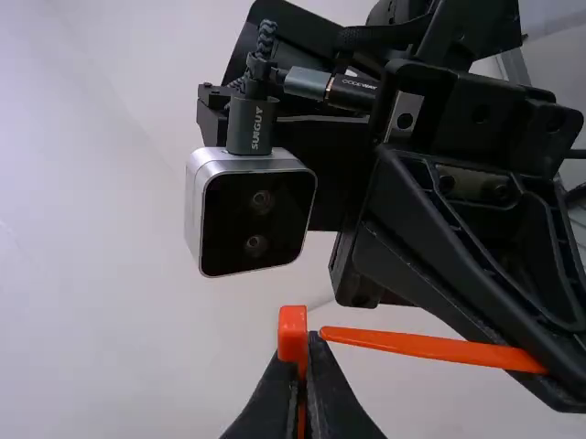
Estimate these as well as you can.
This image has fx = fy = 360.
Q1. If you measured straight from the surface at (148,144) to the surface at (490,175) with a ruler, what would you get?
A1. roughly 88.3 cm

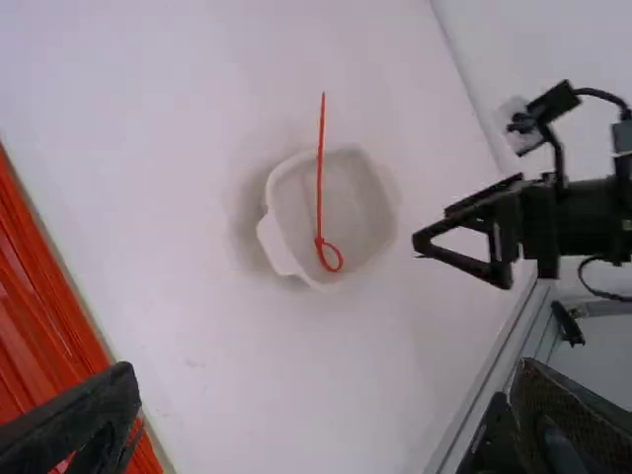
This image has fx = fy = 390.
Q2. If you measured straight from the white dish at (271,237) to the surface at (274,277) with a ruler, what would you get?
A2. roughly 5.8 cm

